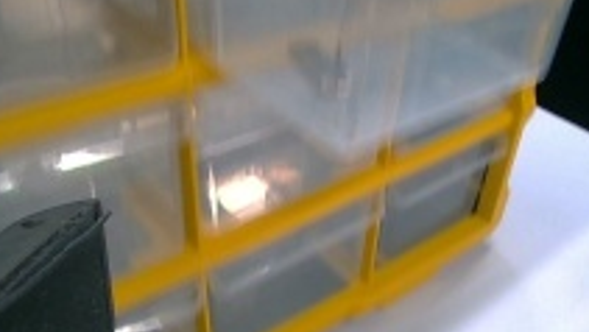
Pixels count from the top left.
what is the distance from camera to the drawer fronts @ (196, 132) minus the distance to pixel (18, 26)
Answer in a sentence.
The depth offset of the drawer fronts @ (196, 132) relative to pixel (18, 26) is 5.9 centimeters.
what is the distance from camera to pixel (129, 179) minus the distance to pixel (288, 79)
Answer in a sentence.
The depth offset of pixel (129, 179) relative to pixel (288, 79) is 5.3 centimeters.
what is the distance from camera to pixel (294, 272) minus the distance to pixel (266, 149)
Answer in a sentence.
The depth offset of pixel (294, 272) relative to pixel (266, 149) is 6.7 centimeters.
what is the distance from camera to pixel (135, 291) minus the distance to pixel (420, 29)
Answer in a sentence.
The depth offset of pixel (135, 291) relative to pixel (420, 29) is 9.0 centimeters.
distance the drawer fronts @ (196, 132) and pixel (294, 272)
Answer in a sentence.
distance from the drawer fronts @ (196, 132) to pixel (294, 272) is roughly 13.2 centimeters
